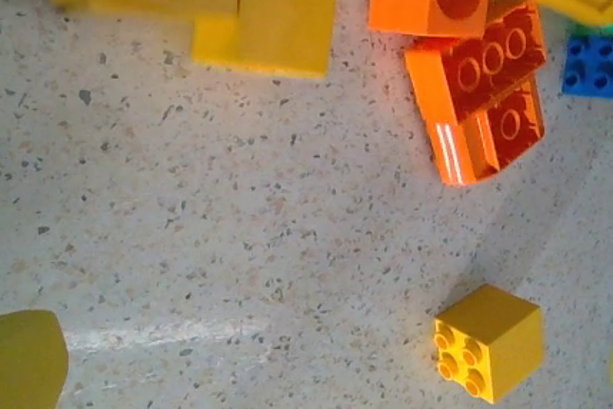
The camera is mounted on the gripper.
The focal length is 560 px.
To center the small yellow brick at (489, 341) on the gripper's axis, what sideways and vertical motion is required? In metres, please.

0.067 metres to the right, 0.116 metres down.

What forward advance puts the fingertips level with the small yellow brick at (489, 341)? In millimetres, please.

108 millimetres.

